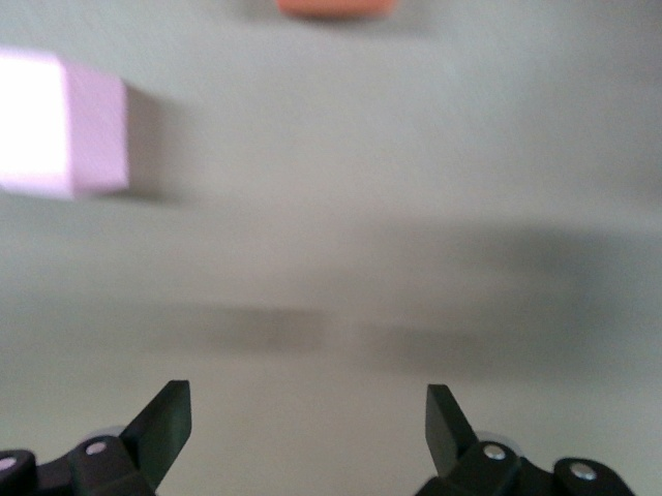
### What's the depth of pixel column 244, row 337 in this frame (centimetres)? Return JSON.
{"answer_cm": 27.1}

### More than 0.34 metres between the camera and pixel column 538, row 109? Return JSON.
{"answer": false}

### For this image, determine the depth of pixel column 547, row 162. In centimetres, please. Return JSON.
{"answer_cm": 25.0}

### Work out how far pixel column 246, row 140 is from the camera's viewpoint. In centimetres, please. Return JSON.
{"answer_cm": 23.9}

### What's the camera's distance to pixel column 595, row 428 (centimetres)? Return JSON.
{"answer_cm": 30.3}

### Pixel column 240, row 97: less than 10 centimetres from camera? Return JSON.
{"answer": false}

